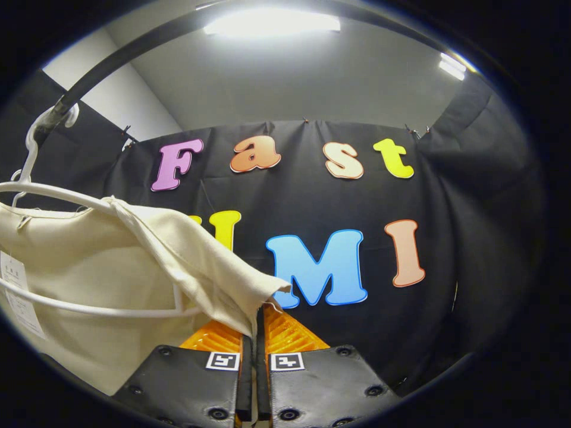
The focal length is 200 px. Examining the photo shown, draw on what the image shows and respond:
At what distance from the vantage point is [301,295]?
56.8 centimetres

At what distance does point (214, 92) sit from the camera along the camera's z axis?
1.663 m

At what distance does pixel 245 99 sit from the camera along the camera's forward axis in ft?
6.094

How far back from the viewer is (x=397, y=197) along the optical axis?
0.724m

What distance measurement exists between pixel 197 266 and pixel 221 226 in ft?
1.879

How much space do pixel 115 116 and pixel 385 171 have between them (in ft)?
6.302

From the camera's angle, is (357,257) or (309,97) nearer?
(357,257)

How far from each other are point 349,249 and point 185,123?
8.561ft

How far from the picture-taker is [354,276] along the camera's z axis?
595 millimetres

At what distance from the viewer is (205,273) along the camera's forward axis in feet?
0.361

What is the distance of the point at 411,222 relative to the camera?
0.673 meters

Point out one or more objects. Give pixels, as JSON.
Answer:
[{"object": "white hanger", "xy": [70, 196]}]

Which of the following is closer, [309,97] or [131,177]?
[131,177]

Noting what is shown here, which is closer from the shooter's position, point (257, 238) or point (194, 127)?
point (257, 238)

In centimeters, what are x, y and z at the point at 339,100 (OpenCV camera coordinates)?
(73.7, -158.7, 191.2)

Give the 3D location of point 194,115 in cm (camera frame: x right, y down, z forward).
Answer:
(-111.8, -148.3, 196.0)

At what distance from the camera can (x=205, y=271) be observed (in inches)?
4.34

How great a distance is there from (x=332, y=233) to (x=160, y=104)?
238.2 centimetres
